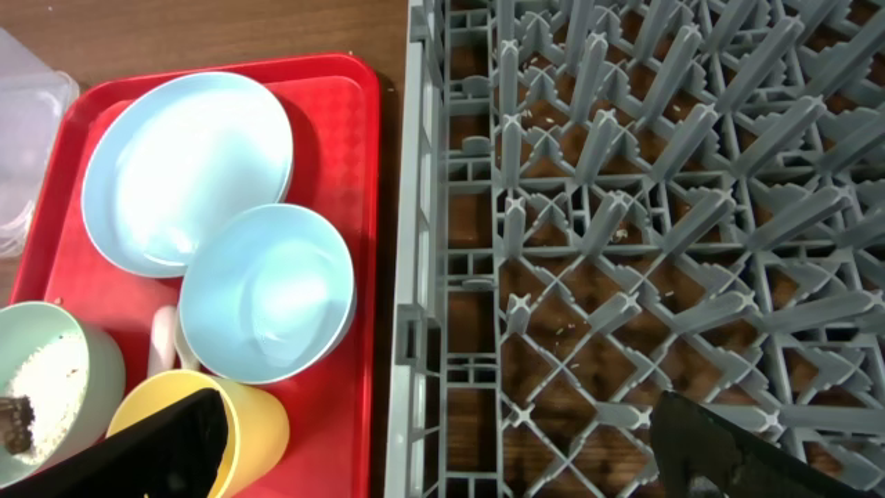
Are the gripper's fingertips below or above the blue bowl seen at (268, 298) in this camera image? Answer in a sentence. The gripper's fingertips appear below the blue bowl seen at (268, 298) in the camera image.
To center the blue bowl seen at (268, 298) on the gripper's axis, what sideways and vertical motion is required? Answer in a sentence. The alignment correction needed for the blue bowl seen at (268, 298) in gripper coordinates is 12.7 centimeters to the left and 10.0 centimeters down.
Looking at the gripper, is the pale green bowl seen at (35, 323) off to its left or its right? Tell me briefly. left
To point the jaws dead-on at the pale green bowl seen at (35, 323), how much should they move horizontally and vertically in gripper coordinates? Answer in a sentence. The sideways and vertical offset from the gripper's axis to the pale green bowl seen at (35, 323) is 29.4 centimeters to the left and 11.3 centimeters down.
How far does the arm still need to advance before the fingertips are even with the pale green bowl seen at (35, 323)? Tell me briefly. 19.7 centimeters forward.
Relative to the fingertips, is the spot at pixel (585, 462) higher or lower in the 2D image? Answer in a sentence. The spot at pixel (585, 462) is lower in the 2D image.
